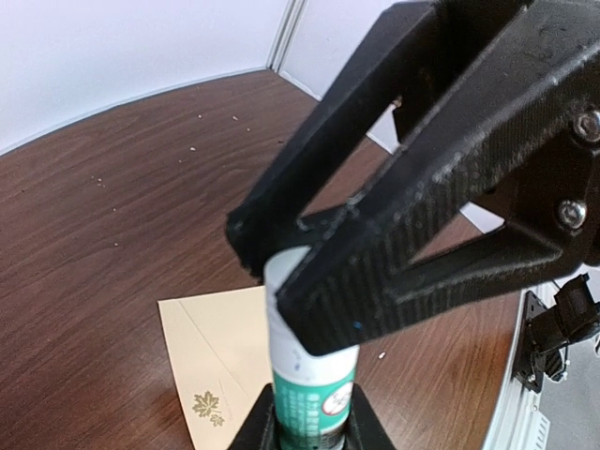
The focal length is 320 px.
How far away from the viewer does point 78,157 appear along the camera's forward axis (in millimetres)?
330

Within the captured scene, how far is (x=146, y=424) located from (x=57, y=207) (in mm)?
252

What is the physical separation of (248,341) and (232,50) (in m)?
0.57

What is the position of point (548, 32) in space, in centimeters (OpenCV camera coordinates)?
(4.1, -3.4, 3.5)

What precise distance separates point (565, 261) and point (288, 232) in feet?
0.21

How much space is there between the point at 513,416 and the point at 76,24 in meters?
0.80

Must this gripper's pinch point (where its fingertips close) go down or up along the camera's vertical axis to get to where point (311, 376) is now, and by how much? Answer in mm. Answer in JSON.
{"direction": "up", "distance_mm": 26}

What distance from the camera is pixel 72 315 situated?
22.8 centimetres

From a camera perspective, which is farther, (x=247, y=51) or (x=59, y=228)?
(x=247, y=51)

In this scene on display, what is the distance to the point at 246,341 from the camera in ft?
0.91

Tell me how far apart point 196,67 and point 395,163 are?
2.030 feet

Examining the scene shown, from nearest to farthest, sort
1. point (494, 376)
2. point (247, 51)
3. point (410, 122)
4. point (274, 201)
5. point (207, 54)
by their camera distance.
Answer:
point (274, 201)
point (410, 122)
point (494, 376)
point (207, 54)
point (247, 51)

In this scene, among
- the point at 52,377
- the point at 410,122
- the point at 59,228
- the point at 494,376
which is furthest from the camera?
the point at 494,376

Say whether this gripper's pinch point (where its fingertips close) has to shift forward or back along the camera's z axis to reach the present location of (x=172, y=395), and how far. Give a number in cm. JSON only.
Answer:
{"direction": "forward", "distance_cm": 13.3}

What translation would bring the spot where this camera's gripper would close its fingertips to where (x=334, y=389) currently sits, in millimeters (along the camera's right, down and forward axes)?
(4, -21, -34)

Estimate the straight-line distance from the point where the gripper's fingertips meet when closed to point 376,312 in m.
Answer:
0.06

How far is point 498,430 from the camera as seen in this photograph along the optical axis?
0.980 ft

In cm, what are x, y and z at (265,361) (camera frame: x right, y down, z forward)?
(-3.9, 11.7, 27.3)

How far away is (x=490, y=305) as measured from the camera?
434 millimetres

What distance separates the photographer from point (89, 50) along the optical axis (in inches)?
12.96

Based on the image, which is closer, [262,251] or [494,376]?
[262,251]

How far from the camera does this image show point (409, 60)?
6.3cm

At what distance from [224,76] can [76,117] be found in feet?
1.01

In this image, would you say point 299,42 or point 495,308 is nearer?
point 495,308

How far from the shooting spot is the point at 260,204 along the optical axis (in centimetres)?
6.0

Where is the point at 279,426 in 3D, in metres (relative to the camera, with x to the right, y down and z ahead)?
(-0.007, 0.047, 0.068)

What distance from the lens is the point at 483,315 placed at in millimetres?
413
